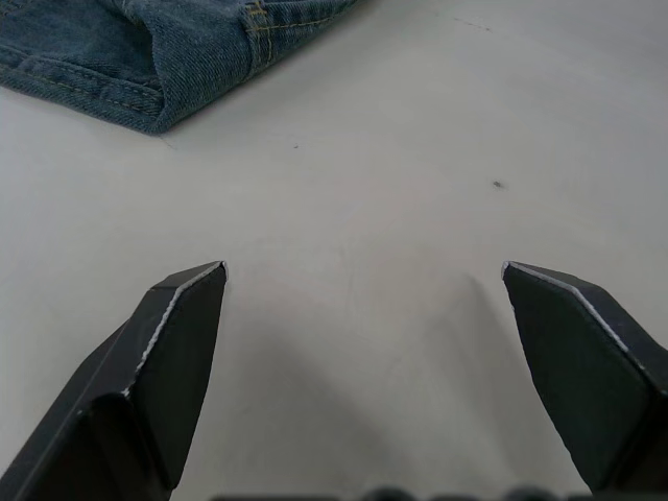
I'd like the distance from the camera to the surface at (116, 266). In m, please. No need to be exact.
approximately 0.12 metres
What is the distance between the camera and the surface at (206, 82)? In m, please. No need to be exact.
approximately 0.16 metres
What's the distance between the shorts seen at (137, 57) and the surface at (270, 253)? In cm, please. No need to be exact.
approximately 12 centimetres
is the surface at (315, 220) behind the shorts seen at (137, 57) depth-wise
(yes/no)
no
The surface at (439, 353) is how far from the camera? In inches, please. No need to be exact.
approximately 4 inches
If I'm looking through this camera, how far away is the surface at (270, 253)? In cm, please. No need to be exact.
approximately 12 centimetres
